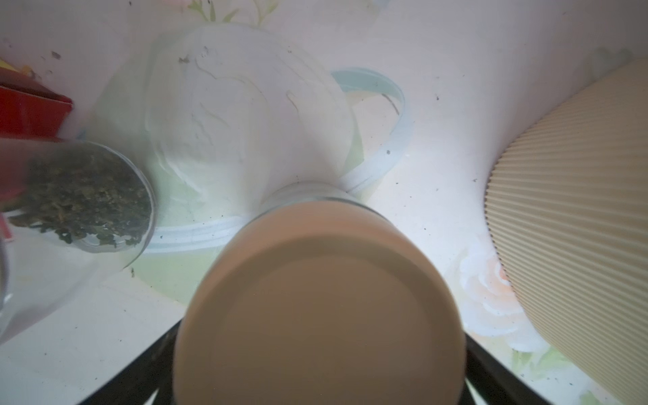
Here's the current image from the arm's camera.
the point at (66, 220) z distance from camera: 0.141 m
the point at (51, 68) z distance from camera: 0.147 m
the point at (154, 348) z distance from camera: 0.072 m
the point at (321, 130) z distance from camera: 0.164 m
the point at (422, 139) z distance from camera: 0.170 m
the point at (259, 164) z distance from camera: 0.164 m
